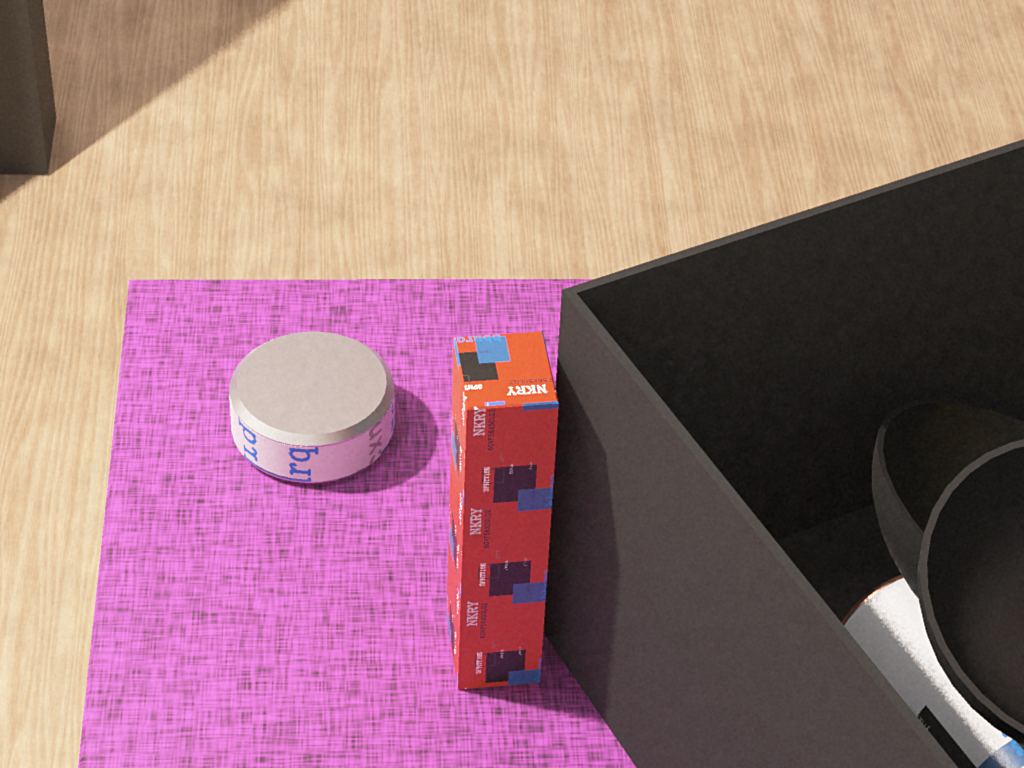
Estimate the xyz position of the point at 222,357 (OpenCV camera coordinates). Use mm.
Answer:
(-157, -14, 1327)

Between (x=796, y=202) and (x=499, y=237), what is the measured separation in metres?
0.321

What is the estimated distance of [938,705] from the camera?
3.585ft

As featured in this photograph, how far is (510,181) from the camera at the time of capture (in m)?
2.596

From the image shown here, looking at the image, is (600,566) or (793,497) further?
(793,497)

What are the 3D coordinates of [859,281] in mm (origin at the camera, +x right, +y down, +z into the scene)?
(161, -47, 1133)

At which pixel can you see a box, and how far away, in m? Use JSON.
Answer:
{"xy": [500, 506], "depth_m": 1.081}

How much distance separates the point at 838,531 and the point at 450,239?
4.326 feet

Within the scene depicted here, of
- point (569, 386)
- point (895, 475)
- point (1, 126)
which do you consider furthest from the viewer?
point (1, 126)

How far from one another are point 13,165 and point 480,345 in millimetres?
1595

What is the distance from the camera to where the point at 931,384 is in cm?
121.6

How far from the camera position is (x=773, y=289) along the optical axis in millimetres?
1106

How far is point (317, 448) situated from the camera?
1239mm

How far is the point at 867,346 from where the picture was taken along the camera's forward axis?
1.169 m

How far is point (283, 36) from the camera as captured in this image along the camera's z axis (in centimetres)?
276.9

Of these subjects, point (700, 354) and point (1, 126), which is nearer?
point (700, 354)

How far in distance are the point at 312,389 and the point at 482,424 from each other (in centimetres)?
23.5

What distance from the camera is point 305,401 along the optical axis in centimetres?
125.4
